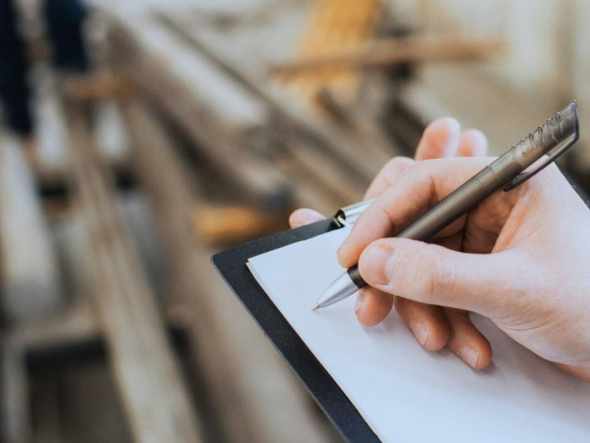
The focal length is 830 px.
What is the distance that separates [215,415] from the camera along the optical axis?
2.79m

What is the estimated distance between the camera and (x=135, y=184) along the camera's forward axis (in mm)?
3549

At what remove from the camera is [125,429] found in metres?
2.85

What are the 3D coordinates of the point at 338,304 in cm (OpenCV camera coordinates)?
(4, 9, 86)

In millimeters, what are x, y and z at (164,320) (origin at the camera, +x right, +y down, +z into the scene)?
(-374, 288, 2476)

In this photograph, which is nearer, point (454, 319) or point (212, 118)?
point (454, 319)

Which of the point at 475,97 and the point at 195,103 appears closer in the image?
the point at 195,103

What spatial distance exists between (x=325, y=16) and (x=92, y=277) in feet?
12.5

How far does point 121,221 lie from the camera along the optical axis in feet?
8.79

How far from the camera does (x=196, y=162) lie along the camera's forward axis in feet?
11.1

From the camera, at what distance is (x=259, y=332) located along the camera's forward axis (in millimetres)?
2095

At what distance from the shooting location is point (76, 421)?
2880 mm

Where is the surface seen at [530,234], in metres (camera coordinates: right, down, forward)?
(0.22, 0.01, 0.75)

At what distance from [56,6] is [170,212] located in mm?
1428

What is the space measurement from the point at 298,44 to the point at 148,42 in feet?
8.03

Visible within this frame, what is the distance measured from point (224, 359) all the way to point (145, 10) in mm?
2187

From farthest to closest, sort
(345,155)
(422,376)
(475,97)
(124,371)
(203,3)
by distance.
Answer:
(203,3) > (475,97) > (345,155) > (124,371) > (422,376)

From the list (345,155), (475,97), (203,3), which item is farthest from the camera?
(203,3)

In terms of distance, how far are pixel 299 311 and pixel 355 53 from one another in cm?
280

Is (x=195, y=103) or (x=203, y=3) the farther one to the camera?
(x=203, y=3)

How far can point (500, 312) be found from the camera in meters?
0.74

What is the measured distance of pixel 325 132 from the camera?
101 inches

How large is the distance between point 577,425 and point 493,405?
8 cm
